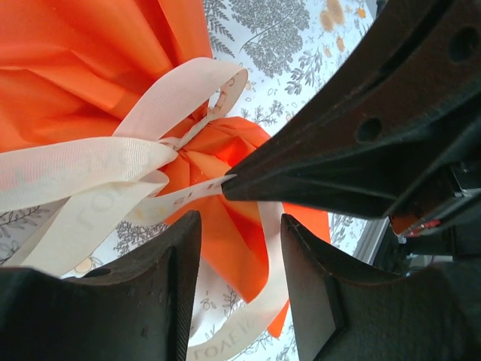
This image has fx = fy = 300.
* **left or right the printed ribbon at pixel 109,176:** Left
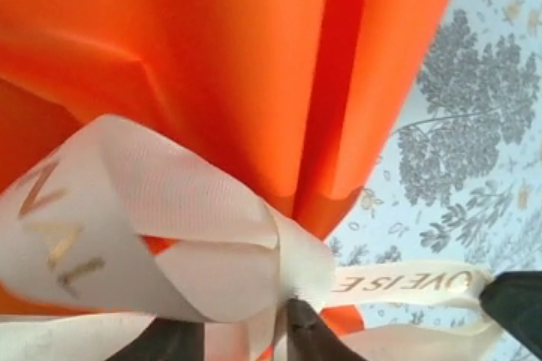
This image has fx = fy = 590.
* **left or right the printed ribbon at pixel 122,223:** Left
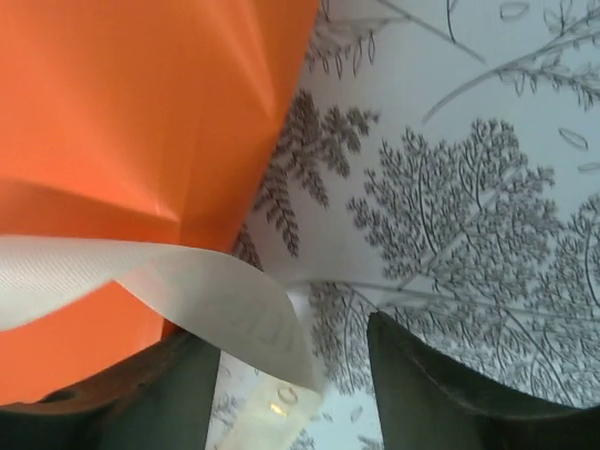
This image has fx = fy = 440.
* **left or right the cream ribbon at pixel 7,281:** Left
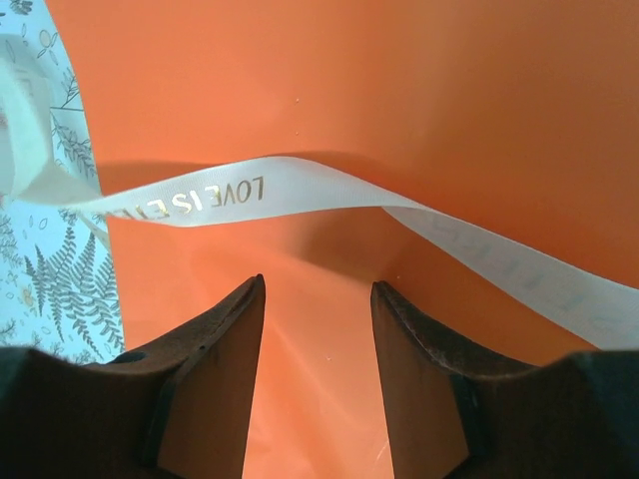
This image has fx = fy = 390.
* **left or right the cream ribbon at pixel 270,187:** Left
